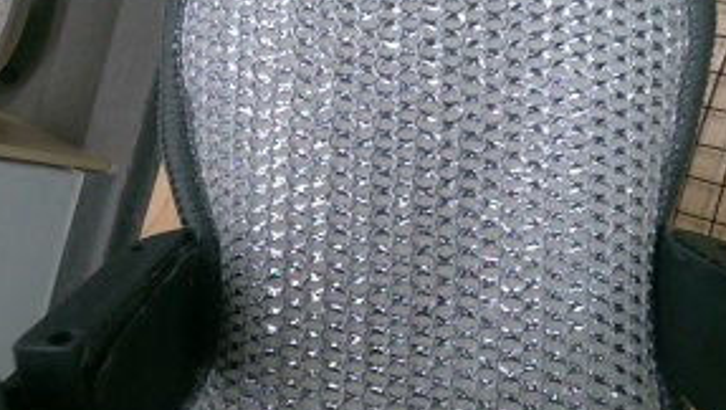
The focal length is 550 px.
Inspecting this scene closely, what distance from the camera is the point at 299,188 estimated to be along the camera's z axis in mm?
85

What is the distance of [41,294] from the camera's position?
126.1 centimetres

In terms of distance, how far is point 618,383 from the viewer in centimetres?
8.3

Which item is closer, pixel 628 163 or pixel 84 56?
pixel 628 163

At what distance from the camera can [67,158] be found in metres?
1.22

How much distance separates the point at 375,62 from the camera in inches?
3.34

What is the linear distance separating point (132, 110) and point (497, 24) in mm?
1278

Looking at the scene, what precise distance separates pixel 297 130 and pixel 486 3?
3.5 cm

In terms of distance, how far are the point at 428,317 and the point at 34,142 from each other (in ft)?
4.61

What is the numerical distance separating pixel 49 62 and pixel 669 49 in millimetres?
1624

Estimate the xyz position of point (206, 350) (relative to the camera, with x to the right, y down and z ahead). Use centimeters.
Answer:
(-2.5, 2.3, 8.7)

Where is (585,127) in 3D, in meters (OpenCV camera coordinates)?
(0.034, -0.012, 0.084)

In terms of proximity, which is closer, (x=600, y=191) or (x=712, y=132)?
(x=600, y=191)

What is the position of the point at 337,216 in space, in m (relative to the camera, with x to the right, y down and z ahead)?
(-0.004, 0.002, 0.085)

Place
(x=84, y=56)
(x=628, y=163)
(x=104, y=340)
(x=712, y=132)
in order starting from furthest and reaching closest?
(x=84, y=56) → (x=712, y=132) → (x=628, y=163) → (x=104, y=340)

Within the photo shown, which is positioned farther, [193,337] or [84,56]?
[84,56]

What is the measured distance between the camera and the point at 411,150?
0.09 meters

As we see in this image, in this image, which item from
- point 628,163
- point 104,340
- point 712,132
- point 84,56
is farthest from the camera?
point 84,56

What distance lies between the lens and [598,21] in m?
0.09

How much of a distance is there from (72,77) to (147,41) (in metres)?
0.28

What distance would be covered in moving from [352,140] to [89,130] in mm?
1396

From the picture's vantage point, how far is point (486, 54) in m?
0.09

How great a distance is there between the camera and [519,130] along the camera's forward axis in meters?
0.09
